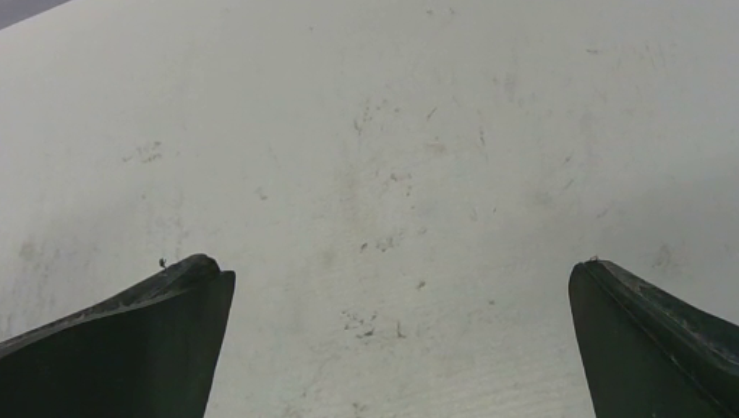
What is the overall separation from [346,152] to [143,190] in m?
0.164

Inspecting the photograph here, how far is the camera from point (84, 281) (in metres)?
0.464

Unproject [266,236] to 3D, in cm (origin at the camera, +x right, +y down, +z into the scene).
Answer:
(-6.6, 1.8, 41.8)

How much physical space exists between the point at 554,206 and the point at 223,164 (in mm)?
237

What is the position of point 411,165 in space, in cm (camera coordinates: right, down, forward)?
(2.7, -2.8, 39.7)

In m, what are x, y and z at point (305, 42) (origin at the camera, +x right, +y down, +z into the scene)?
(-0.047, -0.126, 0.475)

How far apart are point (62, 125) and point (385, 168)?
306 mm

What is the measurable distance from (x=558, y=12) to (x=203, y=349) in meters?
0.348

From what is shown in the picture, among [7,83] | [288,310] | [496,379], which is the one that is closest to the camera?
[496,379]

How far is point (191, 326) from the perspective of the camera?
12.5 cm

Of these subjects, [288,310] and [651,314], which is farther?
[288,310]

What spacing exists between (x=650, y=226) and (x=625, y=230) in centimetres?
1.3

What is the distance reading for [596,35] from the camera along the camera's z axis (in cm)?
38.2

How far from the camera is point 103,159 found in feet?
1.669

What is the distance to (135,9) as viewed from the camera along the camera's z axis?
0.573m

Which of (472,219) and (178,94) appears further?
(178,94)

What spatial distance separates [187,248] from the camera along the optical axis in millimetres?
440

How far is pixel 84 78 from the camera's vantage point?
0.558 metres

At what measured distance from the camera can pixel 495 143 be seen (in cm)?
38.0

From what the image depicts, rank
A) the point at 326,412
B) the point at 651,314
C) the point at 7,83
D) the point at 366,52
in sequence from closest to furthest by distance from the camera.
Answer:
the point at 651,314 → the point at 326,412 → the point at 366,52 → the point at 7,83

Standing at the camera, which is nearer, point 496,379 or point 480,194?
point 496,379

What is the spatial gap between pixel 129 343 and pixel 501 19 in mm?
371

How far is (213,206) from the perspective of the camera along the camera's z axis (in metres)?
0.446
